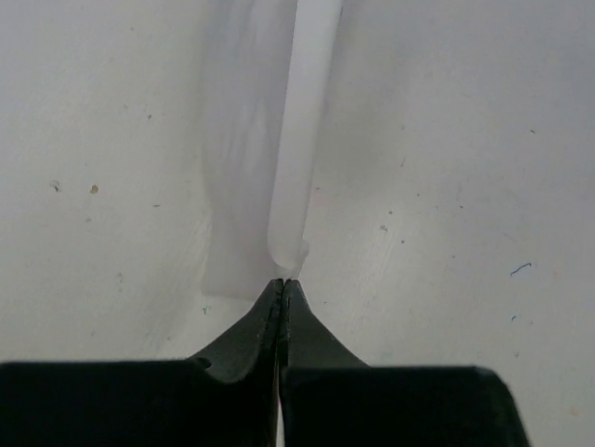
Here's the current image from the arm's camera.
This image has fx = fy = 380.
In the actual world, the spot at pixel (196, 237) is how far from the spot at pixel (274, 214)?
About 6.4 cm
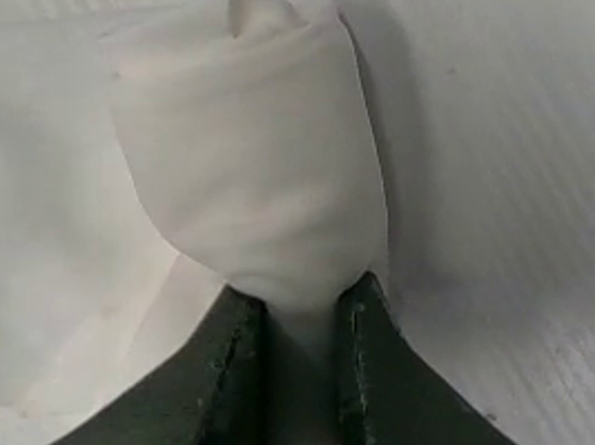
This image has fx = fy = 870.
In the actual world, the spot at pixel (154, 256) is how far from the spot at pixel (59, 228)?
About 1.9 cm
